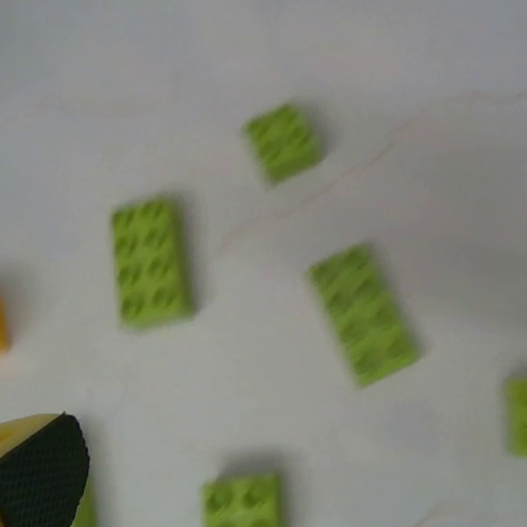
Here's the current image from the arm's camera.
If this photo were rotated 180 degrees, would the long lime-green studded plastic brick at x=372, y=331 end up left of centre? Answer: yes
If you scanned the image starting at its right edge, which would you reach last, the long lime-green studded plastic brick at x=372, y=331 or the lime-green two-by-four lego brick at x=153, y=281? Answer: the lime-green two-by-four lego brick
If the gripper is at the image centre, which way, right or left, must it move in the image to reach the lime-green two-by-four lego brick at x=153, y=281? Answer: left
